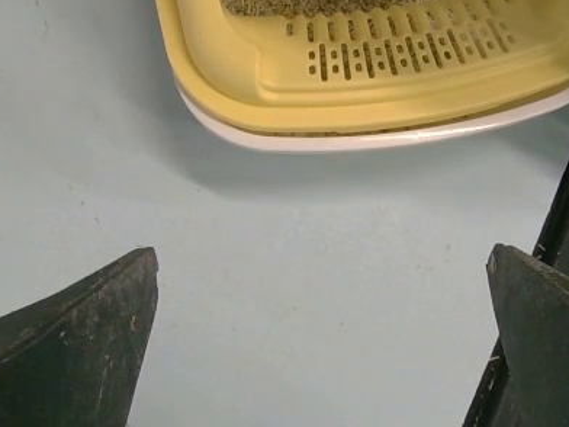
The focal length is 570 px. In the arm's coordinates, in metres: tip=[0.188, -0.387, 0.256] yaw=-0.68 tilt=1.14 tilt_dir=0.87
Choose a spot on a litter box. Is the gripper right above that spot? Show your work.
Litter box: at (485, 58)
Where the gripper would land: (314, 306)
Gap right in the picture ≈ 0.097 m
Gap up in the picture ≈ 0.131 m
Picture right, in the arm's axes = (cos(yaw), sin(yaw)) = (cos(-0.68), sin(-0.68)) = (0.778, -0.629)
Picture up, in the arm's axes = (-sin(yaw), cos(yaw)) = (0.629, 0.778)
Move = gap right × picture right + gap up × picture up = 0.097 × (0.778, -0.629) + 0.131 × (0.629, 0.778) = (0.158, 0.041) m
New position = tip + move = (0.188, -0.387) + (0.158, 0.041) = (0.346, -0.346) m
Distance to move = √(0.158² + 0.041²) = 0.163 m
Lined up (within 0.02 m)? 0.163 ≥ 0.02, so no
